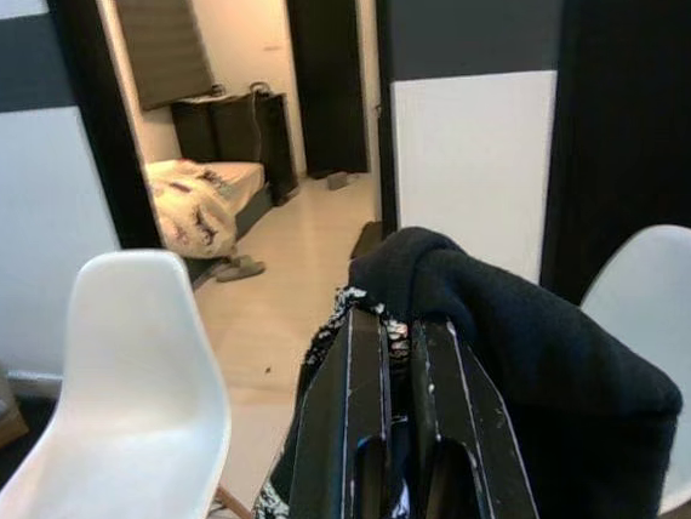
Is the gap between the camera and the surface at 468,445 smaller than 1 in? no
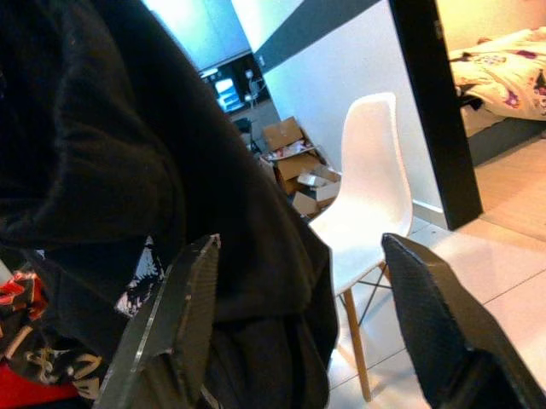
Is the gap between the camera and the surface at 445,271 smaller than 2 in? no
